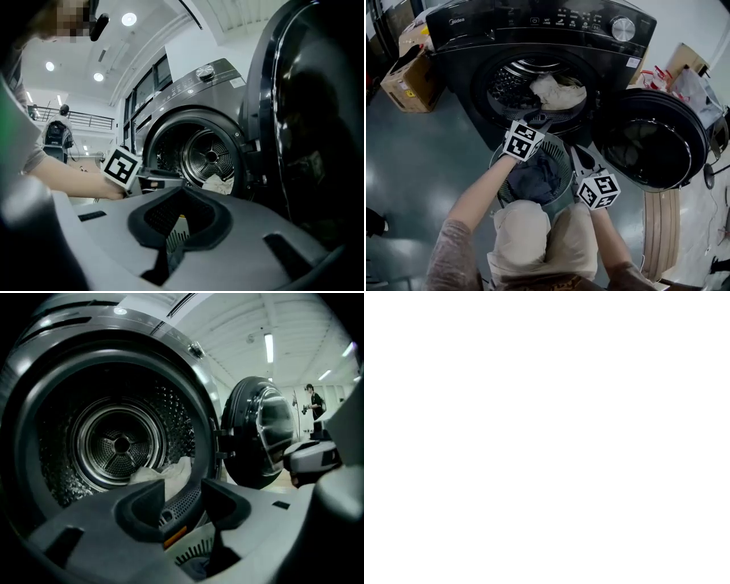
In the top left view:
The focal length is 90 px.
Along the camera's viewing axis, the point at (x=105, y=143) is 408.3cm out.
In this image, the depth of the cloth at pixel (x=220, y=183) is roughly 40.3cm.
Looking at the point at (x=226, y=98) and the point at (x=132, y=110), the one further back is the point at (x=132, y=110).
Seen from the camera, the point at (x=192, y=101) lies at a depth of 26.5cm.
